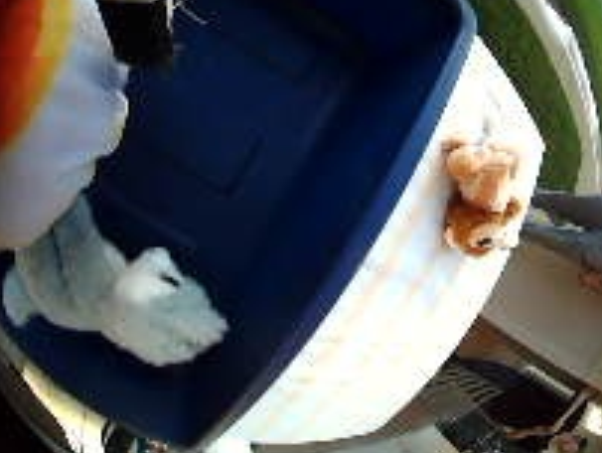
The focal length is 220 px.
Prompt: Estimate the distance from the camera to pixel column 371, row 111. Use centimetres.
Response: 11.5 cm.

Prompt: Estimate the distance from the camera to pixel column 257, row 19. Use centimetres.
Response: 11.8 cm.

Prompt: Estimate the distance from the camera to pixel column 323, row 99. Use centimetres.
Response: 15.2 cm.

Prompt: Estimate the distance from the camera to pixel column 385, row 204. Use centimetres.
Response: 9.0 cm.

